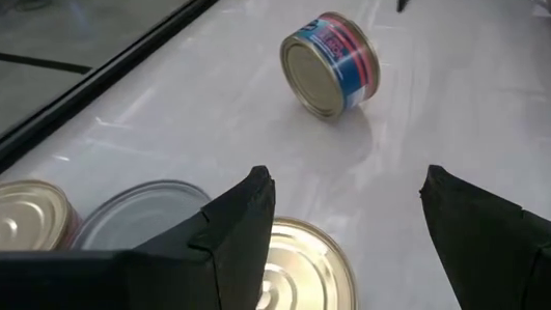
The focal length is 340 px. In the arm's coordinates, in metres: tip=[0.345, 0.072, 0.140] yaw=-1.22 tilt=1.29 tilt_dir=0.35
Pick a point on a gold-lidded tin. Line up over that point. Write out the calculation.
Gold-lidded tin: at (305, 268)
Spot straight below the gripper: (344, 303)
Gap right in the picture ≈ -0.019 m
Gap up in the picture ≈ 0.018 m
Picture right, in the arm's axes = (cos(yaw), sin(yaw)) = (cos(-1.22), sin(-1.22)) = (0.344, -0.939)
Picture up, in the arm's axes = (-sin(yaw), cos(yaw)) = (0.939, 0.344)
Move = gap right · picture right + gap up · picture up = -0.019 · (0.344, -0.939) + 0.018 · (0.939, 0.344) = (0.010, 0.024) m
Target = tip + move = (0.345, 0.072) + (0.010, 0.024) = (0.355, 0.096) m
Length of the move = √(0.010² + 0.024²) = 0.026 m
Already lined up (within 0.02 m)? 0.026 ≥ 0.02, so no
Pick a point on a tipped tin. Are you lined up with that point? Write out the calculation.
Tipped tin: at (330, 63)
Spot straight below the gripper: (344, 303)
Gap right in the picture ≈ -0.001 m
Gap up in the picture ≈ 0.153 m
Picture right, in the arm's axes = (cos(yaw), sin(yaw)) = (cos(-1.22), sin(-1.22)) = (0.344, -0.939)
Picture up, in the arm's axes = (-sin(yaw), cos(yaw)) = (0.939, 0.344)
Move = gap right · picture right + gap up · picture up = -0.001 · (0.344, -0.939) + 0.153 · (0.939, 0.344) = (0.143, 0.054) m
Target = tip + move = (0.345, 0.072) + (0.143, 0.054) = (0.488, 0.126) m
Length of the move = √(0.143² + 0.054²) = 0.153 m
Lined up (within 0.02 m)? 0.153 ≥ 0.02, so no
